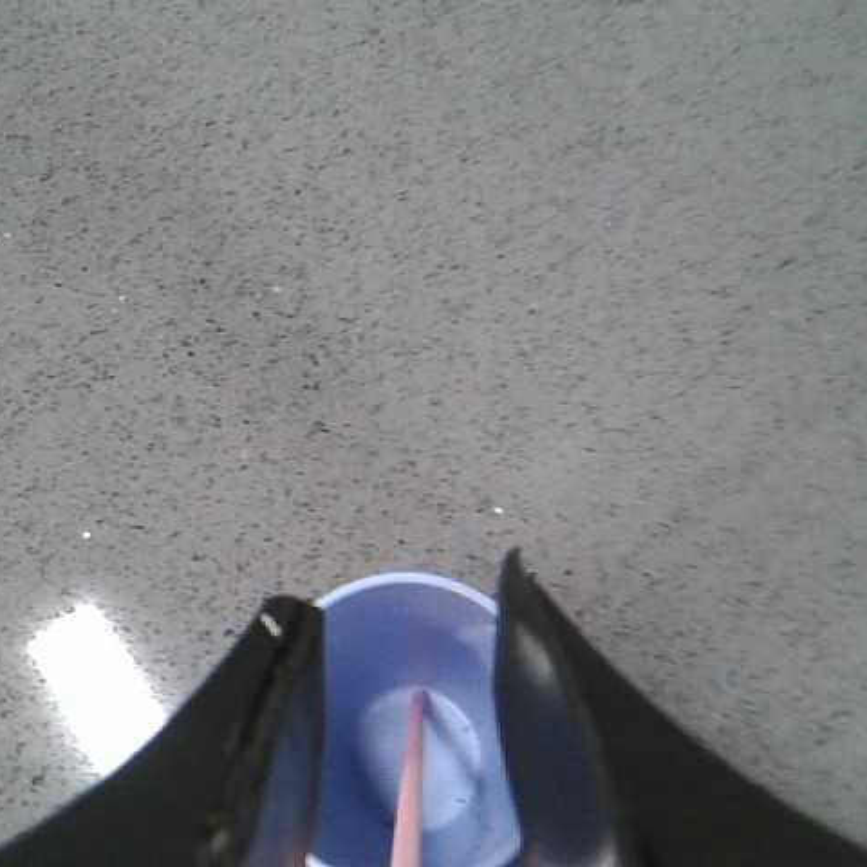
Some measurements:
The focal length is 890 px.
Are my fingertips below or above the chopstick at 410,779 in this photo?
above
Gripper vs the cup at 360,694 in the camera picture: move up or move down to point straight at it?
down
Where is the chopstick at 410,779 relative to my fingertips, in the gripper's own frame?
0.3 centimeters right, 13.2 centimeters down, 12.1 centimeters forward
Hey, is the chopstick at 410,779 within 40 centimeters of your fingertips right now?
yes
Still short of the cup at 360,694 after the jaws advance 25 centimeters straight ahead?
no
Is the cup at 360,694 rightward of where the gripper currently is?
no
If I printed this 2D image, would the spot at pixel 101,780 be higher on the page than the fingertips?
no
